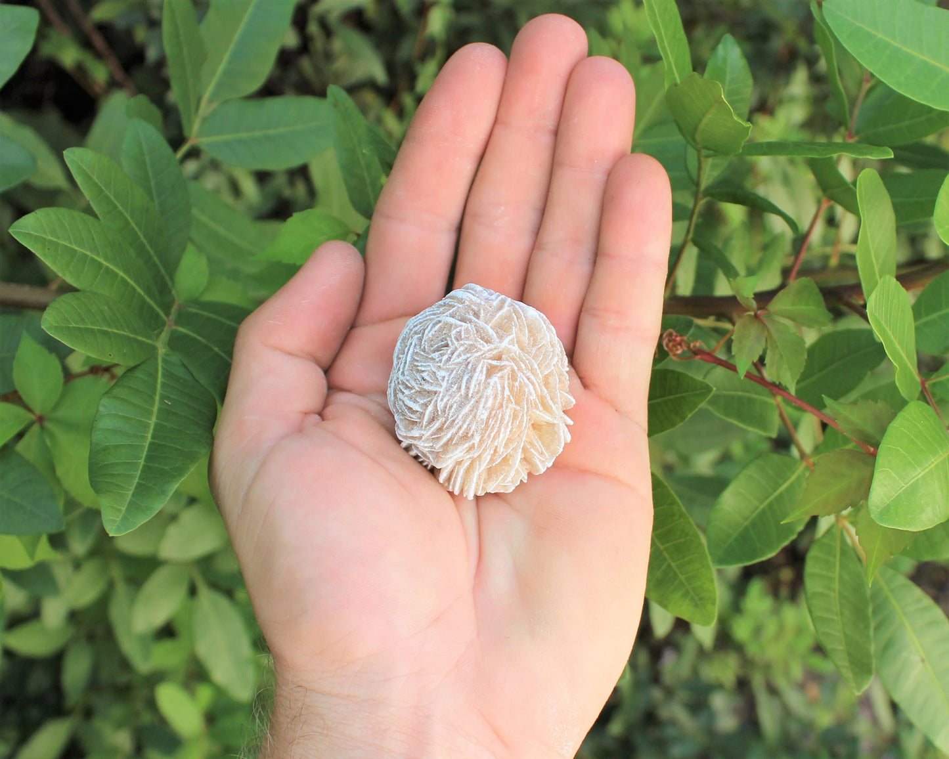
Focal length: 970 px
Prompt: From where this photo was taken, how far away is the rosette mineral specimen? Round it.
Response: 26 cm

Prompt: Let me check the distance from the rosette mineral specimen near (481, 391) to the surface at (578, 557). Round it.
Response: 5 cm

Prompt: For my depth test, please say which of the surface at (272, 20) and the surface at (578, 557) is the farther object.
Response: the surface at (272, 20)

